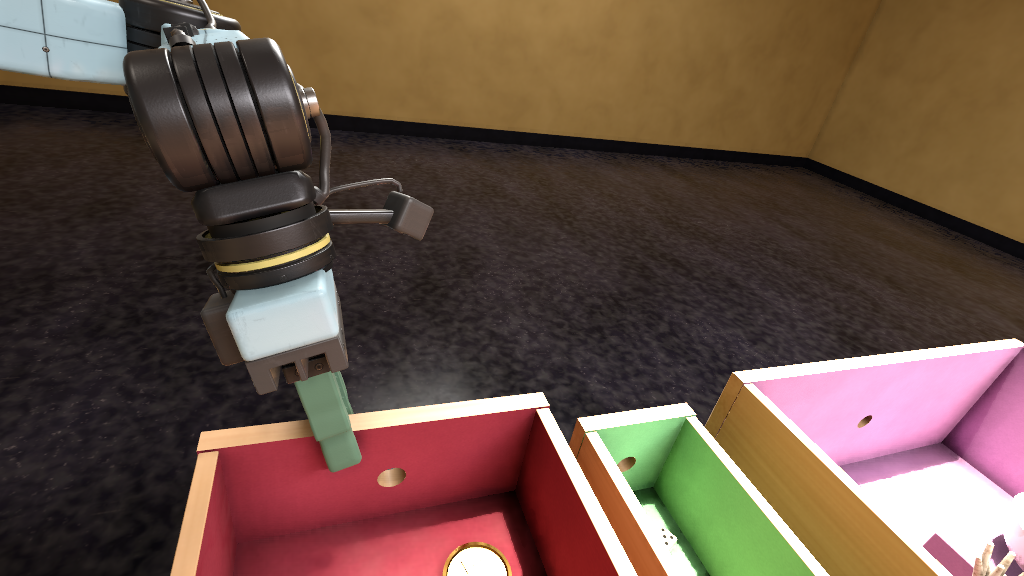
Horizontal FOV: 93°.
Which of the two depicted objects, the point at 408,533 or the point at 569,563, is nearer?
the point at 569,563

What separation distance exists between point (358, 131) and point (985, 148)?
5.567 meters

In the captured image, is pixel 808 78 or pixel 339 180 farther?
pixel 808 78

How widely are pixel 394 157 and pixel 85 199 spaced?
188.4 cm

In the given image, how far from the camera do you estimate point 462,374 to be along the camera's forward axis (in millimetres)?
1762

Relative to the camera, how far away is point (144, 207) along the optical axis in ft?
7.969

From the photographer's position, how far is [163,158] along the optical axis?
227mm

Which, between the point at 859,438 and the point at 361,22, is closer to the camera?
the point at 859,438

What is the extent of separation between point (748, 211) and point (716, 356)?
240.8cm

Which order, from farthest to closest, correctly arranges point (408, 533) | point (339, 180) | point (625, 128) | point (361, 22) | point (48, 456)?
point (625, 128), point (361, 22), point (339, 180), point (48, 456), point (408, 533)

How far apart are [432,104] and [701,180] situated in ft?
8.531

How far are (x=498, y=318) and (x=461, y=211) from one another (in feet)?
3.791

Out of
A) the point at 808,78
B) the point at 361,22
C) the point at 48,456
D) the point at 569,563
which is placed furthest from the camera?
the point at 808,78

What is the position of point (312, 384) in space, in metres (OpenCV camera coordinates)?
(-0.118, 0.057, 0.290)

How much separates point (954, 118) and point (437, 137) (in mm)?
4845

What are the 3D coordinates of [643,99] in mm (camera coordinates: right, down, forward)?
(1311, -1880, 4904)

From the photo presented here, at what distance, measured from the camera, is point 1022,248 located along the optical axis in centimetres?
419.6

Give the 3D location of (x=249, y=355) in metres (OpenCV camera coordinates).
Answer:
(-0.131, 0.034, 0.245)

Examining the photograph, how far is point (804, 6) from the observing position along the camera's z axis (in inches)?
194.36

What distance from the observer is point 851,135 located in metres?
5.526

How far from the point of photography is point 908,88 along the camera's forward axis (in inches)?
196.07

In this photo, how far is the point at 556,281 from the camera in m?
2.479

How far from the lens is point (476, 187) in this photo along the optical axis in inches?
137.00
